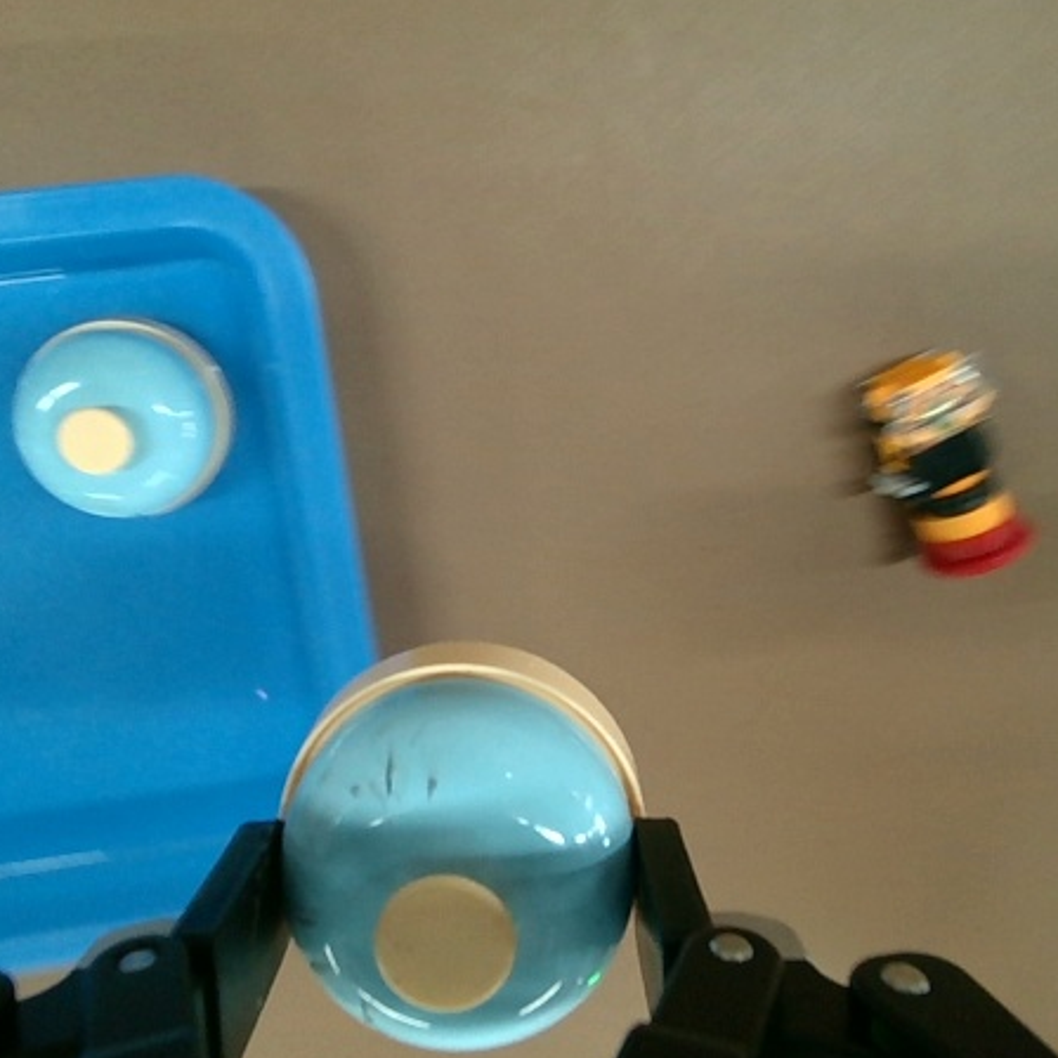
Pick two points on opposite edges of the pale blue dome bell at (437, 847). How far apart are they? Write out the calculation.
Physical size ≈ 5.4 cm
Opposite edges: (282, 847), (634, 847)
Size in pixels = 634 − 282 = 352 px
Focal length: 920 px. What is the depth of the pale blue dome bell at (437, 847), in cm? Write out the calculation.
Distance = focal length × physical size / size in pixels = 920 × 5.4 / 352 = 14.1 cm
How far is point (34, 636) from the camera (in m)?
0.321
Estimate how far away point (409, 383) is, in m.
0.312
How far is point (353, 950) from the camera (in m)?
0.133
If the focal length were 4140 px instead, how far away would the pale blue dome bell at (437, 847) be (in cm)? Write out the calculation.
Distance = focal length × physical size / size in pixels = 4140 × 5.4 / 352 = 63.5 cm
